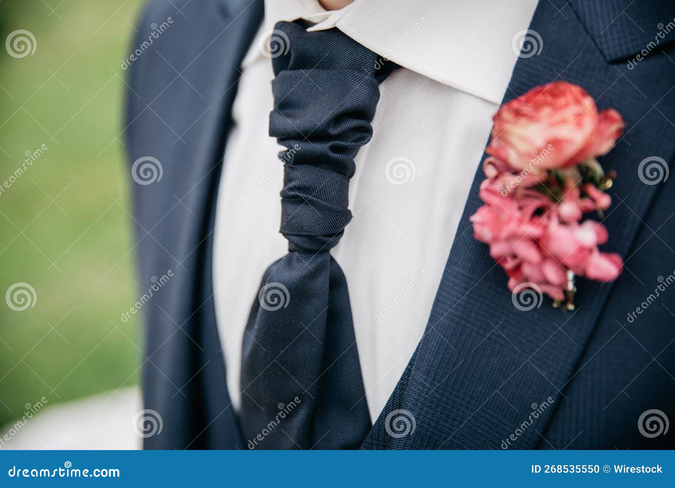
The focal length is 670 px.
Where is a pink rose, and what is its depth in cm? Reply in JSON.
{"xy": [552, 128], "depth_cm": 32.5}
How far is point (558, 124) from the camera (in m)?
0.325
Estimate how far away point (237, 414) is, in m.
0.452
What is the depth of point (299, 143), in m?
0.384
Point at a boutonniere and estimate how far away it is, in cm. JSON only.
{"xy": [549, 191], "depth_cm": 34.1}
